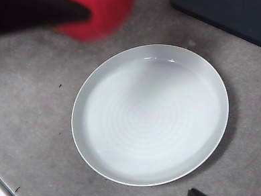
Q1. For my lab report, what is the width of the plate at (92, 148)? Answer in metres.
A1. 0.186 metres

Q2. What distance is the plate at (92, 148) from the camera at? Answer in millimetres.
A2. 379 millimetres

